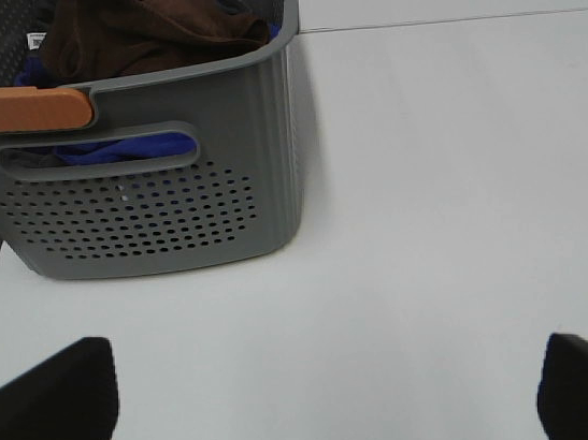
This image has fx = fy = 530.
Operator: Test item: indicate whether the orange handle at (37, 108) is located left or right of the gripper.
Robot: left
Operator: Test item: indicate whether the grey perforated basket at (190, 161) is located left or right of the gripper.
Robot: left
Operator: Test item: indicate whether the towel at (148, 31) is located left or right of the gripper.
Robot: left
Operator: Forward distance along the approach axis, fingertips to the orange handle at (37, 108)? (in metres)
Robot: 0.203
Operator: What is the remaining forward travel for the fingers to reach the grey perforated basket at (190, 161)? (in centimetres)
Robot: 24.2
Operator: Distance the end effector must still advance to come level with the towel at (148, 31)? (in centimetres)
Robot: 40.3
